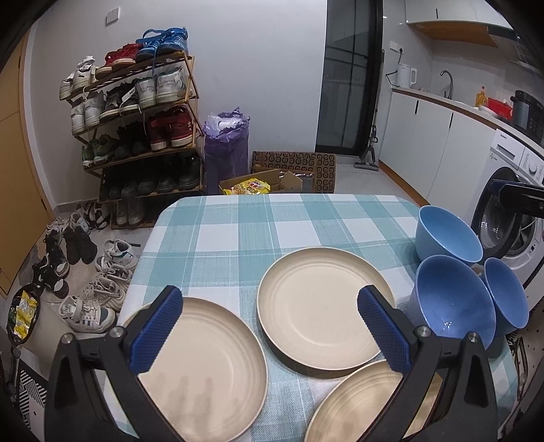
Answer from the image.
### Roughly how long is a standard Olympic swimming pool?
An Olympic swimming pool is 50 metres long.

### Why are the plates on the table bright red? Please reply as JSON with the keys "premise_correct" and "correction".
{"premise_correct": false, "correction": "The plates on the table are cream or off-white, not red."}

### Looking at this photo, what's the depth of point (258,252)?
356 millimeters

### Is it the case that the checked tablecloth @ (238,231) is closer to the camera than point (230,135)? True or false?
True

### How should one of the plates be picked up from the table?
Grip it gently by the rim and keep it level as you lift, so it doesn't slip or knock against its neighbours.

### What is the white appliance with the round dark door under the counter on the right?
A washing machine

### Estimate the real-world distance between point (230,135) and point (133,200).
725 millimeters

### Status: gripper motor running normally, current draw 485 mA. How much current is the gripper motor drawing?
The gripper motor is drawing 485 mA.

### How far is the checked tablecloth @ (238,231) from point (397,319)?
345 millimeters

